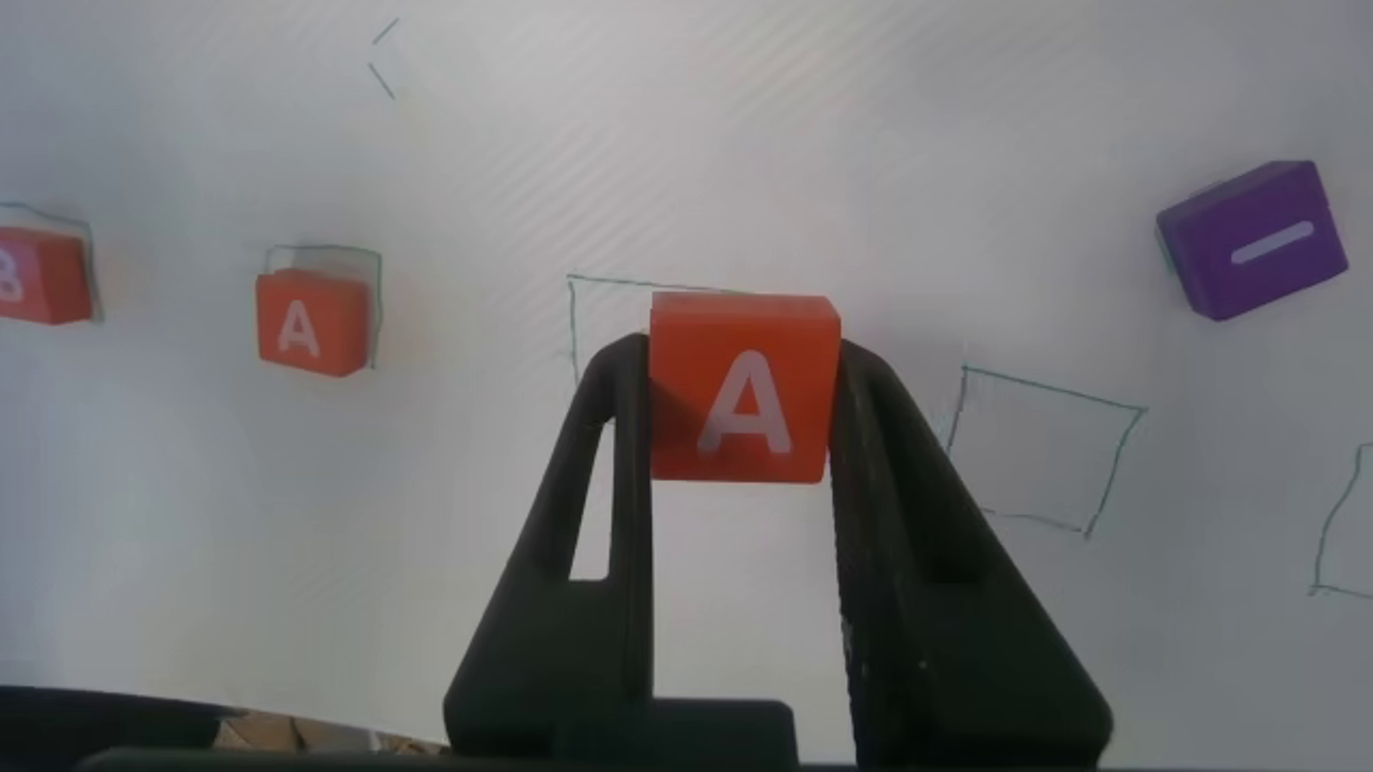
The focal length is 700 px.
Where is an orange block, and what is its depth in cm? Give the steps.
Position in the image: (741, 346)
Edge pixels: (653, 384), (833, 390)
Apparent span = √((833 − 653)² + (390 − 384)²) = 180 px
Real span ≈ 2.9 cm
Depth = focal length × real span ÷ apparent span = 700 × 2.9 ÷ 180 = 11.3 cm
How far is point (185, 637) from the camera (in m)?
0.296
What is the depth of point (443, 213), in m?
0.218
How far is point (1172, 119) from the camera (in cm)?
17.8
